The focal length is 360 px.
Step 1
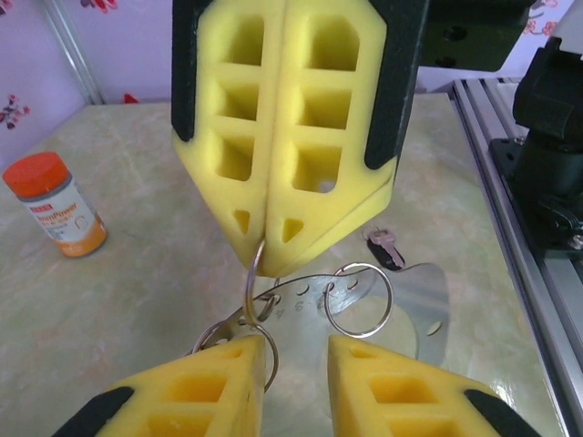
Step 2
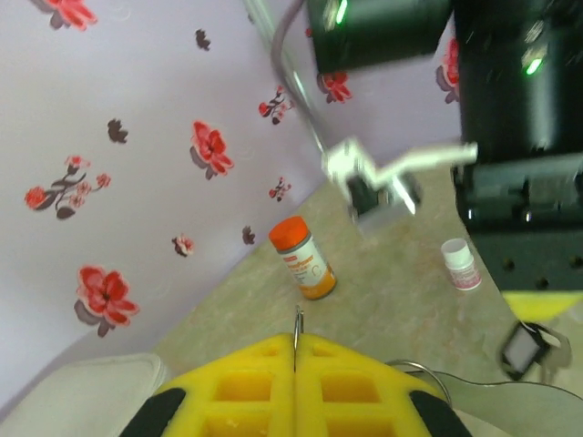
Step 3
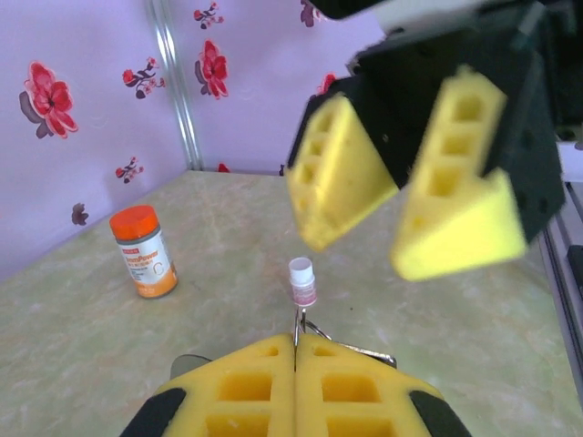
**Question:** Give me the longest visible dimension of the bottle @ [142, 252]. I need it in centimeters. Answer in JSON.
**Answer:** {"answer_cm": 11.7}

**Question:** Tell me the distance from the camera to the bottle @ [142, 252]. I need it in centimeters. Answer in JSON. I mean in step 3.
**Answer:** {"answer_cm": 41.4}

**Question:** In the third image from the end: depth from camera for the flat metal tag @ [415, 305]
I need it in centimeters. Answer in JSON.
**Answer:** {"answer_cm": 30.7}

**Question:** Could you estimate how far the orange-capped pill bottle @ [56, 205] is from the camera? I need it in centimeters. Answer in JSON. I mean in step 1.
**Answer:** {"answer_cm": 35.1}

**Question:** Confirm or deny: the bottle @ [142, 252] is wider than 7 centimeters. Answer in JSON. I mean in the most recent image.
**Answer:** {"answer": false}

